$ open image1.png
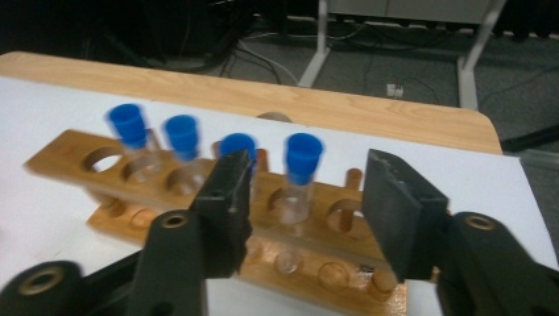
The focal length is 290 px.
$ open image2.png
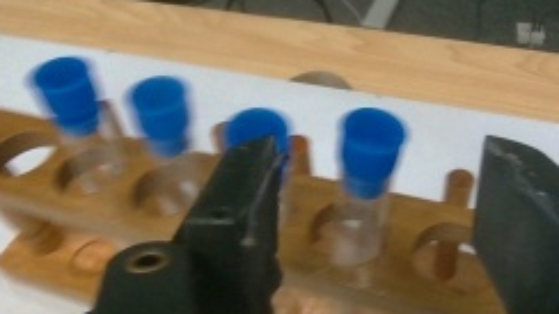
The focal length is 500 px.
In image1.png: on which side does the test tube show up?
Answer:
left
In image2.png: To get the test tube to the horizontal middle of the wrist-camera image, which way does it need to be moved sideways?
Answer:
right
